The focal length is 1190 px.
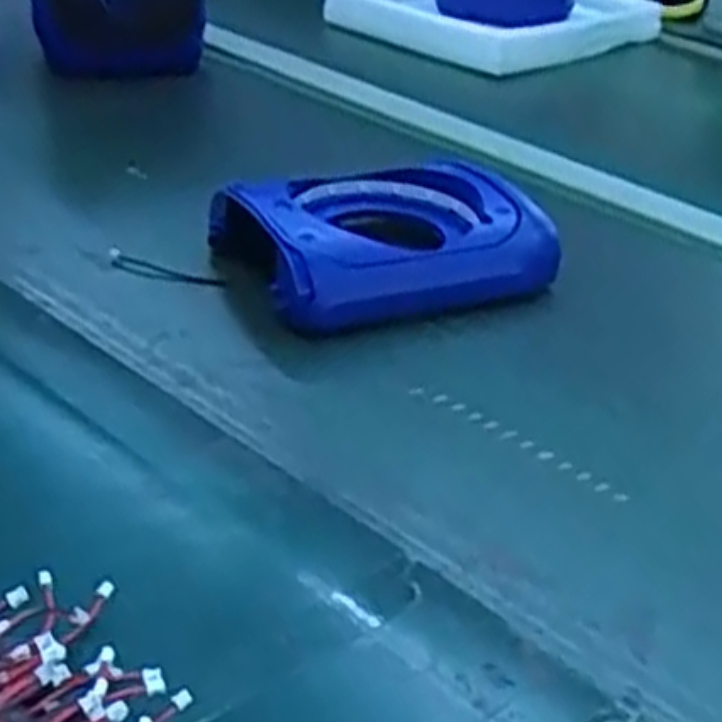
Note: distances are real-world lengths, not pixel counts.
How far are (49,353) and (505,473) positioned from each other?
0.946ft

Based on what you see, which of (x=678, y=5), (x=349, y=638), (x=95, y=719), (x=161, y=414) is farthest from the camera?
(x=678, y=5)

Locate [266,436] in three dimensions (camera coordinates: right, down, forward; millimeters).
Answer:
(-55, 44, 699)

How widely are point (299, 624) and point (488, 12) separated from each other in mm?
927

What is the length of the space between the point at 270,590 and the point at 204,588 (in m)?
0.030

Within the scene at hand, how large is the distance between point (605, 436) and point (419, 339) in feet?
0.482

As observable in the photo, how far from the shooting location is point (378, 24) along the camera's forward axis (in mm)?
1293

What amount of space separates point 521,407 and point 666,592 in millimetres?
176

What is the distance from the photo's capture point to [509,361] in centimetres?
77.1

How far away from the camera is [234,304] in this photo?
2.677 feet

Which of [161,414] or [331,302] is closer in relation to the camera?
[161,414]

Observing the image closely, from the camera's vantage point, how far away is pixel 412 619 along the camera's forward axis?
55.0 centimetres

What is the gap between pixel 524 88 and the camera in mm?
1310

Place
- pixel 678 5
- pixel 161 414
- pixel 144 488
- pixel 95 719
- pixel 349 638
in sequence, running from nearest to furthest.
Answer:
pixel 95 719 → pixel 349 638 → pixel 144 488 → pixel 161 414 → pixel 678 5

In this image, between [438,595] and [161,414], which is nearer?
[438,595]

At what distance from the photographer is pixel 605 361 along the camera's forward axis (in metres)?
0.805

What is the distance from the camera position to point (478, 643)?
0.535 meters

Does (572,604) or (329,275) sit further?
(329,275)

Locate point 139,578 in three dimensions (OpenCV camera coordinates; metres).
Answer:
(-0.102, 0.100, 0.551)

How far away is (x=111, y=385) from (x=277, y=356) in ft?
0.354

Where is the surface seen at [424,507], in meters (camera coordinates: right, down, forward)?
(0.035, 0.081, 0.650)

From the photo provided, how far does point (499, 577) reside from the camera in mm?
590

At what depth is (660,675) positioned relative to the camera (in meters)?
0.533
